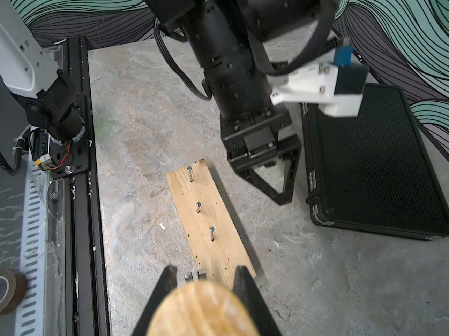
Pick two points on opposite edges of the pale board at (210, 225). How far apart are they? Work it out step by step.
Real span ≈ 7.8 cm
Edge pixels: (186, 236), (230, 216)
Span in pixels = √((230 - 186)² + (236 - 216)²) = 48 px
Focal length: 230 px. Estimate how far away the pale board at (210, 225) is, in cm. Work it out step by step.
Distance from the camera = focal length × real span / span in pixels = 230 × 7.8 / 48 = 37.4 cm
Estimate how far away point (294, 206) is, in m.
0.45
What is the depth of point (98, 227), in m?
0.42
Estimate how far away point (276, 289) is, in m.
0.38
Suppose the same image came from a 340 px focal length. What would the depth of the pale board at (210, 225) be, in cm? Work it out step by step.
Distance from the camera = focal length × real span / span in pixels = 340 × 7.8 / 48 = 55.2 cm
